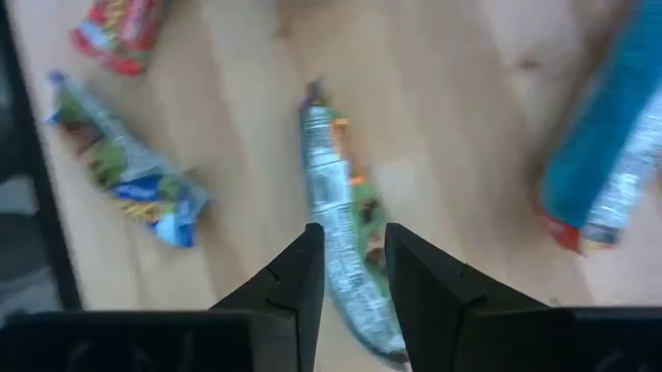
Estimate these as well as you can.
In the plane at right angles to the fingers, the tool must move to align with the tan granola bar at pixel (341, 253) by 5 millimetres left and 24 millimetres down.
From the lens, the tan granola bar at pixel (341, 253) is about 146 millimetres away.
